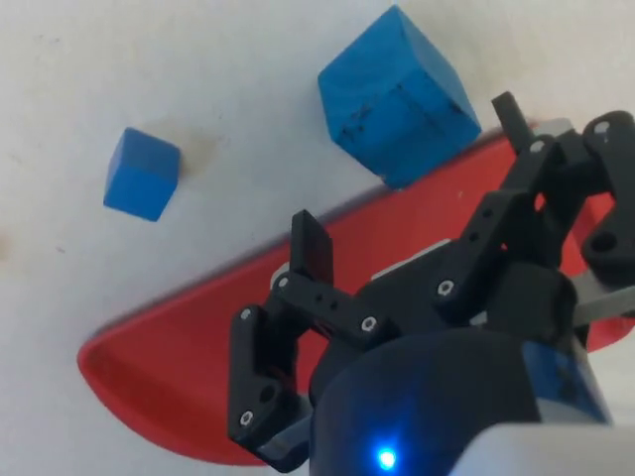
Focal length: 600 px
more remote of the small blue block at pixel (143, 173) and the large blue block at pixel (398, 96): the small blue block
the small blue block at pixel (143, 173) est. width: 1.4 inches
the red tray z distance from camera: 17.4 inches
